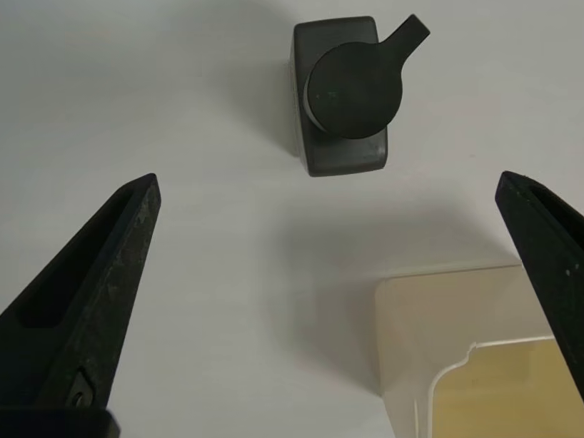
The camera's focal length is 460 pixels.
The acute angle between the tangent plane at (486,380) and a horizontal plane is 23 degrees.
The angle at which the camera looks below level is 80 degrees.
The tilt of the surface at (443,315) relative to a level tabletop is 89 degrees.
